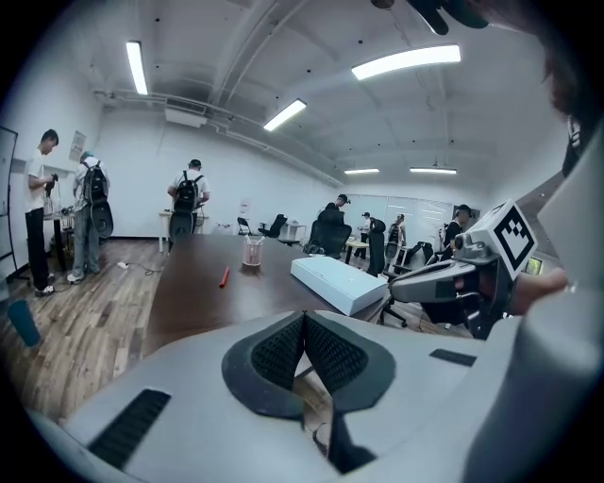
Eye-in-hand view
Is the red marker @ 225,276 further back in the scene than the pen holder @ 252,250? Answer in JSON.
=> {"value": false}
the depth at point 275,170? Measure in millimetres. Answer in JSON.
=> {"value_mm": 4186}
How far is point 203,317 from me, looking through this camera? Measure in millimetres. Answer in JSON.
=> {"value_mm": 257}
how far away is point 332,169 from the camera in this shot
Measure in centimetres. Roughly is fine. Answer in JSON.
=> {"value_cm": 561}
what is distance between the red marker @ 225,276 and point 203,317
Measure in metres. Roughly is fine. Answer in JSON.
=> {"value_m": 0.20}
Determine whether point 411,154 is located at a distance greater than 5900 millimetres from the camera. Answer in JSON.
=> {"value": false}
